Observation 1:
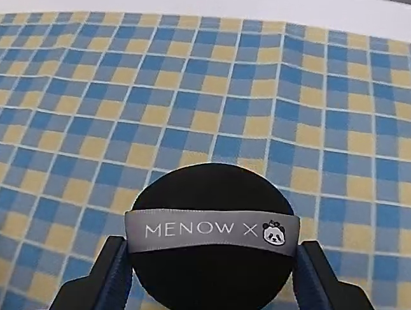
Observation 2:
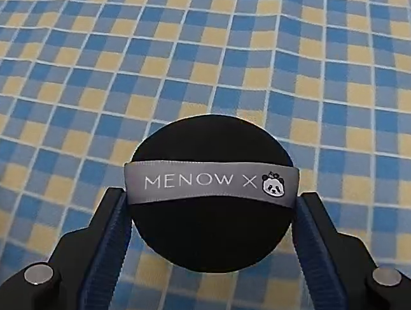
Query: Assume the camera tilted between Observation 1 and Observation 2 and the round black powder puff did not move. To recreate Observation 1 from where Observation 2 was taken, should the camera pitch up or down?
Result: up
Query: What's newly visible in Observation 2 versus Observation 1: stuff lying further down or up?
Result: down
